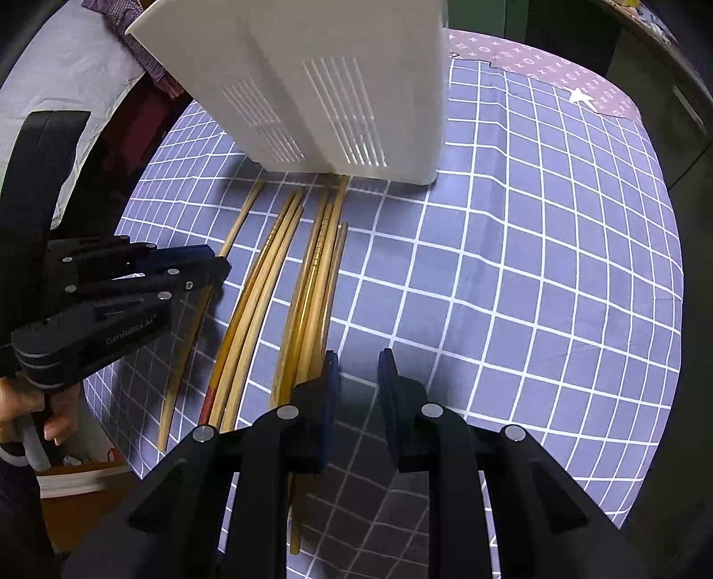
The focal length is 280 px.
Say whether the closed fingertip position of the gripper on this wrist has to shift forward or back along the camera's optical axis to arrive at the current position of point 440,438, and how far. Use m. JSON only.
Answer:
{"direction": "back", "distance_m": 0.062}

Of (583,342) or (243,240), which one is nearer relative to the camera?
(583,342)

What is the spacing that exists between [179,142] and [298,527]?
1.357ft

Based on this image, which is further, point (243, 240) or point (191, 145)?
point (191, 145)

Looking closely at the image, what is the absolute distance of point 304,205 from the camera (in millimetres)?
180

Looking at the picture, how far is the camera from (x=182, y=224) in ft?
0.696

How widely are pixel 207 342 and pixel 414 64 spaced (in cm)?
20.3

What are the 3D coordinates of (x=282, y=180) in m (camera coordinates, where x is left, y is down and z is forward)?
(0.054, -0.086, 0.191)

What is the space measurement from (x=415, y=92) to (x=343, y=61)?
32 millimetres

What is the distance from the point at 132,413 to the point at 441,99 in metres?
0.338

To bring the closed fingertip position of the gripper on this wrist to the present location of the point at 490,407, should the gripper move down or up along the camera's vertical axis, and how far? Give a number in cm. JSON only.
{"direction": "down", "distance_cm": 2.4}

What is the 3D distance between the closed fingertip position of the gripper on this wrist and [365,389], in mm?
22

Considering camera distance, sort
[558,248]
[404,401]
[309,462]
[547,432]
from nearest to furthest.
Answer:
[309,462], [404,401], [547,432], [558,248]

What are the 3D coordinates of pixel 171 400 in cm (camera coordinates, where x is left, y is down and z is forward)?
(14.8, 8.6, 17.5)

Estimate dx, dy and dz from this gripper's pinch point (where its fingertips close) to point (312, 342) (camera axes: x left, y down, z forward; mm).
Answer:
(25, -9, 24)

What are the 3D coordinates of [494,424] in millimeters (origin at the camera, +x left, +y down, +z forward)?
(-77, 70, 123)

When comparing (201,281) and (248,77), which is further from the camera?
(201,281)

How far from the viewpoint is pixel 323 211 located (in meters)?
0.174

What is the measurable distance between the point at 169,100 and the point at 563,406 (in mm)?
1633

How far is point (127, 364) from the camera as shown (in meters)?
0.197

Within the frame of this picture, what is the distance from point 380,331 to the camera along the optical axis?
0.149 metres

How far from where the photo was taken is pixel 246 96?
0.108 m

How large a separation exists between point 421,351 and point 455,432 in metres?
0.073

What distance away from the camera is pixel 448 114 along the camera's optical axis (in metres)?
0.170

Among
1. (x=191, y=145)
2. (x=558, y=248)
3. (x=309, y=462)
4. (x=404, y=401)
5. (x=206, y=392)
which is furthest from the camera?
(x=191, y=145)

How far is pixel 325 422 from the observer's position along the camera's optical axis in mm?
81

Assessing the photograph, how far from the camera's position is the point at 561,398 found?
0.115 m
